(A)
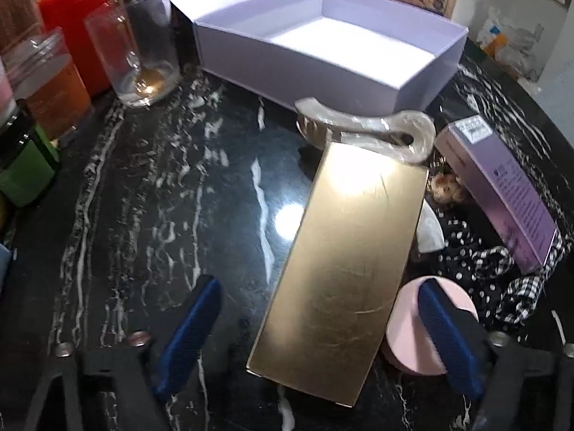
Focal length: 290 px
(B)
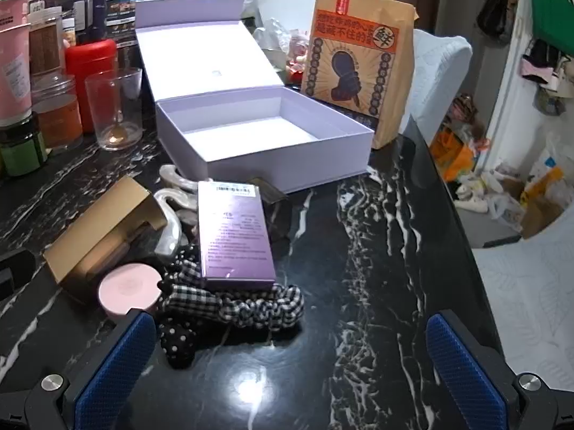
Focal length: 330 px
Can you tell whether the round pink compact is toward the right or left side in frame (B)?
left
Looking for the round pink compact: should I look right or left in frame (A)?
right
